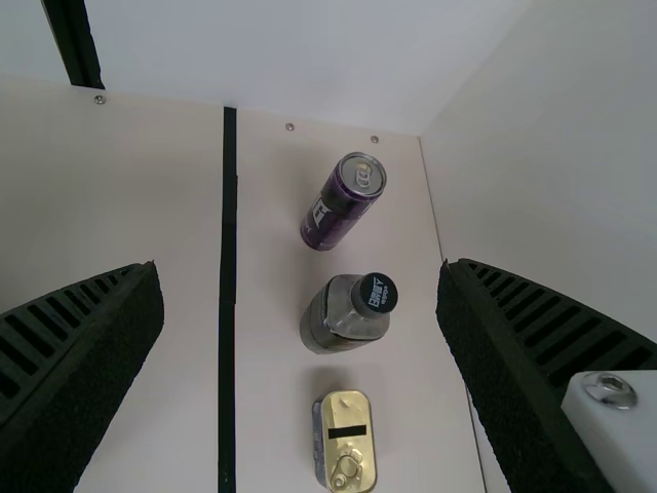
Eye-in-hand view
Identify whichever of the surface at (409,21) and the surface at (124,412) lies farther from the camera.
A) the surface at (124,412)
B) the surface at (409,21)
-> B
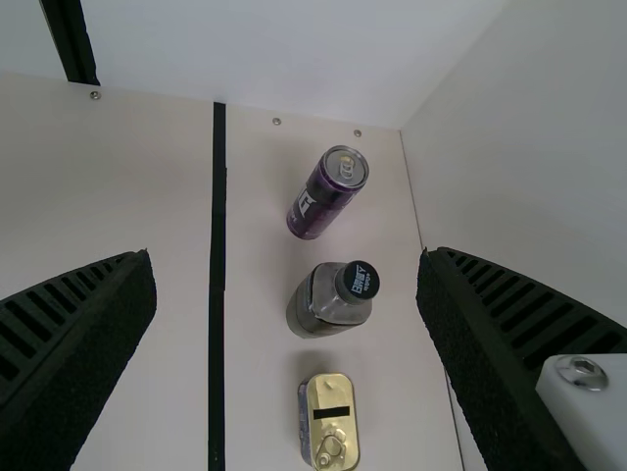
Identify whichever of the surface at (79,117) and the surface at (597,246) lies farther from the camera.
A) the surface at (597,246)
B) the surface at (79,117)
-> B
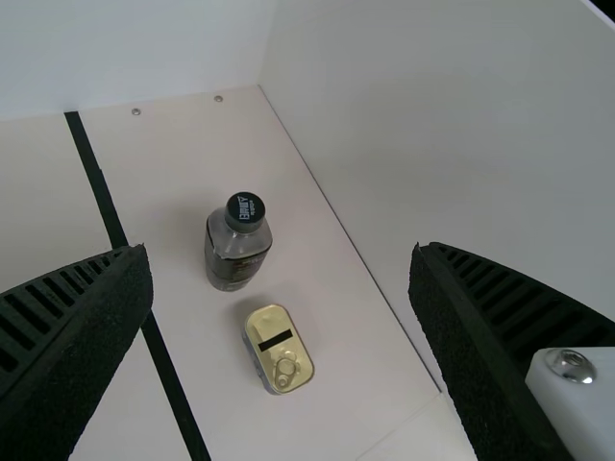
Identify whichever of the surface at (217,224) and the surface at (549,119) lies farther from the camera.
A) the surface at (217,224)
B) the surface at (549,119)
-> A
